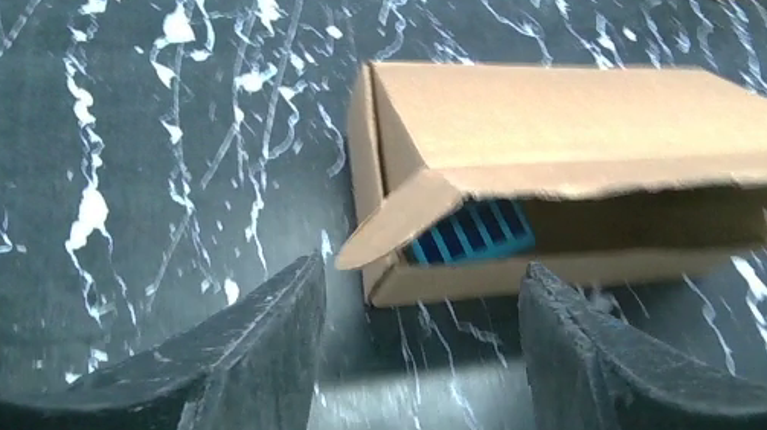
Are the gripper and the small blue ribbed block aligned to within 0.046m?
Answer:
Nope
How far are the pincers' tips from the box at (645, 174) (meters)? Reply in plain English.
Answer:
The Euclidean distance from the gripper fingertips to the box at (645, 174) is 0.081m.
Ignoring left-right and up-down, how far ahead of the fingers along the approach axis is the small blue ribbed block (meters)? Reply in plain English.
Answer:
Counting only the direction the gripper points, the small blue ribbed block is ahead of the jaw tips by 0.085m.
